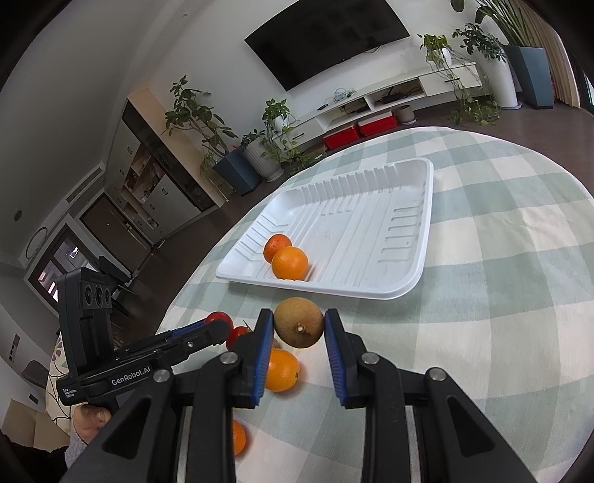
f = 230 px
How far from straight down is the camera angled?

Approx. 61 deg.

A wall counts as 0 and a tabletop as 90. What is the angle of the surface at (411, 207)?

Approx. 88 deg.

